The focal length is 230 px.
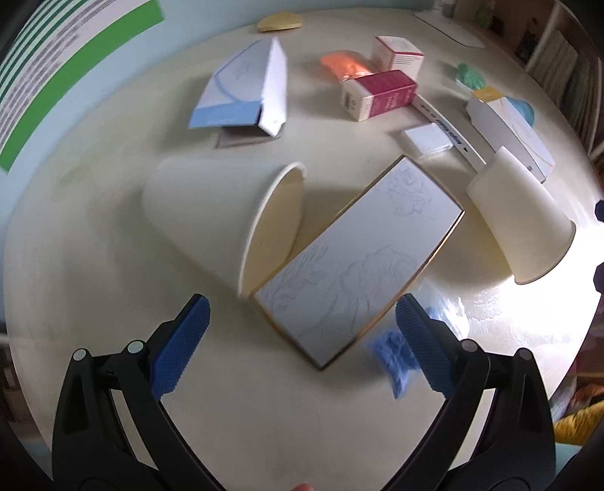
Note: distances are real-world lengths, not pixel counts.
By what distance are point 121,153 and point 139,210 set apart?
0.321 ft

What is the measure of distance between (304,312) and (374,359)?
72 mm

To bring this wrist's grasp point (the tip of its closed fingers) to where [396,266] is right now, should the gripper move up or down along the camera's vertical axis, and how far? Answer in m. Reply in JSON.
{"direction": "up", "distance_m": 0.022}

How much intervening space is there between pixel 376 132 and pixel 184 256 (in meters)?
0.181

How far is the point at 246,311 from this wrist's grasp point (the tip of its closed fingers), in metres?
0.039

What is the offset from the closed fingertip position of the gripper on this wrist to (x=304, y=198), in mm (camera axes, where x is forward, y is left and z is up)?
(30, -1, 62)

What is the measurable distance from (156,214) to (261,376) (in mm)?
118

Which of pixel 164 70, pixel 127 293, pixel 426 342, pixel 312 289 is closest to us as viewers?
pixel 426 342

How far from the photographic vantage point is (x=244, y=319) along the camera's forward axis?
0.139 meters

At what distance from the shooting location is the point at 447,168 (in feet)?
0.535

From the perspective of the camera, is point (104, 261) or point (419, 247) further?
point (104, 261)

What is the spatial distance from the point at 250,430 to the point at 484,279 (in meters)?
0.201

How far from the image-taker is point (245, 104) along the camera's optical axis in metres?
0.152

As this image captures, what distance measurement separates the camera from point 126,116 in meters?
0.213

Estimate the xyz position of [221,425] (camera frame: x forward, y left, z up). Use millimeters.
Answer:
(116, 57, -133)

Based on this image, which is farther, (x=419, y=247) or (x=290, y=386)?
(x=290, y=386)

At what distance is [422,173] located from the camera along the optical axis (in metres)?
0.109

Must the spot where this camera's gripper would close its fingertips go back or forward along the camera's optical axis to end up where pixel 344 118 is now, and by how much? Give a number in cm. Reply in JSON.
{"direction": "forward", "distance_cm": 5.1}

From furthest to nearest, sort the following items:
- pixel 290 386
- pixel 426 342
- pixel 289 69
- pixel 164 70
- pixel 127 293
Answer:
pixel 164 70, pixel 289 69, pixel 127 293, pixel 290 386, pixel 426 342

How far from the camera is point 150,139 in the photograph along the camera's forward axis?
0.631 feet

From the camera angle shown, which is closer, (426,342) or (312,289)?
(426,342)

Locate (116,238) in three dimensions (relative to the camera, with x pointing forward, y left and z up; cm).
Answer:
(16.1, 17.0, -0.1)

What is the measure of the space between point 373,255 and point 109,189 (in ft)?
0.836

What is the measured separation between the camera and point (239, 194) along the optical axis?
0.094 m

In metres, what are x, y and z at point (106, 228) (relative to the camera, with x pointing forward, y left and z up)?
(0.165, 0.191, 0.008)

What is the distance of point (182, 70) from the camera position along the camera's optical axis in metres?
0.232

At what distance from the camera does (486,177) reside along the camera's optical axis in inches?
4.66
